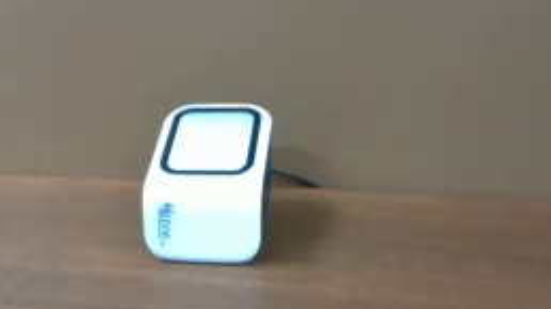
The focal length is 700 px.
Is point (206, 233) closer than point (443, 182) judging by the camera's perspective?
Yes

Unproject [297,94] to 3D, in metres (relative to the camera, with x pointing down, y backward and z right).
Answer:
(-0.051, -0.622, 0.018)

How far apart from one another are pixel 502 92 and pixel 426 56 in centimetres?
6.8

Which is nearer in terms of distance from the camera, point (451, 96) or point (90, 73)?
point (451, 96)

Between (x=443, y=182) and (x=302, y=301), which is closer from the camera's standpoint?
(x=302, y=301)

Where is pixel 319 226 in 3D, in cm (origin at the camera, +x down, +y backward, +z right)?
(6.0, -57.2, 3.5)

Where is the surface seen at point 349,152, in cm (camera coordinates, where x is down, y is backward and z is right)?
(0.0, -63.3, 6.4)

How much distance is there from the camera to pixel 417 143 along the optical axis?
619 millimetres

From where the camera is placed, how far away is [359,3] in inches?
23.00

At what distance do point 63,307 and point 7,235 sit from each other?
0.143 metres

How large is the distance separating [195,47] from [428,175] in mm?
234

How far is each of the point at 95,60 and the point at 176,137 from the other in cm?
14.5

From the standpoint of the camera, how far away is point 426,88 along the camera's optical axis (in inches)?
23.67

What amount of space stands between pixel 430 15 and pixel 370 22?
0.046 m

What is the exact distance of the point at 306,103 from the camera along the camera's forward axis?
62.3 centimetres

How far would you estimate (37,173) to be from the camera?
0.697 meters

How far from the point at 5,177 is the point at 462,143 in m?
0.444

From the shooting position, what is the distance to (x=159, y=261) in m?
0.522

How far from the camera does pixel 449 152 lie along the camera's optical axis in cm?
61.7

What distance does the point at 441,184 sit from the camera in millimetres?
630

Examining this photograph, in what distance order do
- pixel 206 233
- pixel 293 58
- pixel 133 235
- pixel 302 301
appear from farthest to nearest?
pixel 293 58 → pixel 133 235 → pixel 206 233 → pixel 302 301

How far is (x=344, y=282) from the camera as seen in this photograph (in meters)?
0.491

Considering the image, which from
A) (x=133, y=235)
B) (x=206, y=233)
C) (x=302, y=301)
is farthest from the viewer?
(x=133, y=235)
